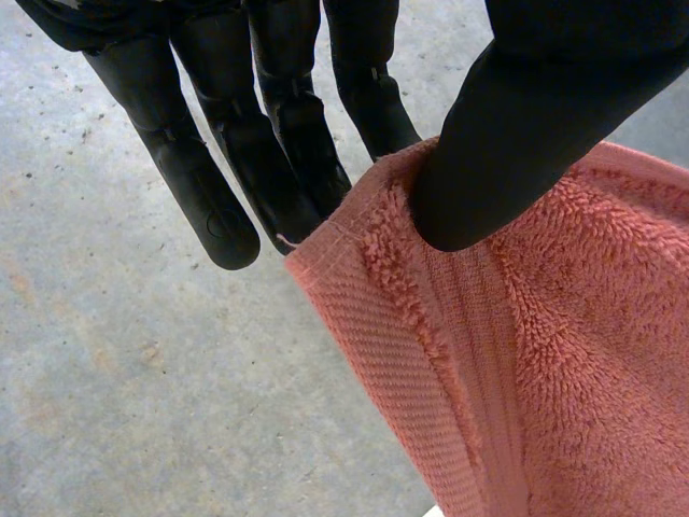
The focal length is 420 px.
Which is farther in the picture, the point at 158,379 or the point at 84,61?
the point at 84,61

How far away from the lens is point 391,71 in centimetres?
83.3

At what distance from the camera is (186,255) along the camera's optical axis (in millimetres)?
648

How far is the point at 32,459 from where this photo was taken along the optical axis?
53.3 cm

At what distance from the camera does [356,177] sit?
0.750 meters

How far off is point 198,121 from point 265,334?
0.381 m

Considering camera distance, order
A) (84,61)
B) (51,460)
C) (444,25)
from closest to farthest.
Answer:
(51,460)
(84,61)
(444,25)

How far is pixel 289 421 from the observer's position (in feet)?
1.985

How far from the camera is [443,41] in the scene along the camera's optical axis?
0.883 m

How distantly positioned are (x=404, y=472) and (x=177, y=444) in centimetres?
32.3

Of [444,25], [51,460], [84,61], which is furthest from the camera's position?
[444,25]

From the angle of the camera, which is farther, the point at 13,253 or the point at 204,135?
the point at 204,135

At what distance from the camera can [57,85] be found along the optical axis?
689 millimetres

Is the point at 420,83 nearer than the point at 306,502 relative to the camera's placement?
No

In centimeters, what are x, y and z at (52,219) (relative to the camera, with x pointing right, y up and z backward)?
(-43.7, 6.4, -62.4)

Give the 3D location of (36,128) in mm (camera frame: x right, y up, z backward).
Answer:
(-488, 211, -660)

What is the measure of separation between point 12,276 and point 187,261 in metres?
0.236

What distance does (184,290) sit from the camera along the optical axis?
2.071 feet

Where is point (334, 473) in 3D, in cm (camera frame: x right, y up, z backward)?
(-1.6, -29.9, -59.6)

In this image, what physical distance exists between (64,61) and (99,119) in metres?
0.125

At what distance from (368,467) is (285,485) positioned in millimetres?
119

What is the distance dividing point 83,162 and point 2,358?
1.004ft

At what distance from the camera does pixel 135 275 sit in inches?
24.56
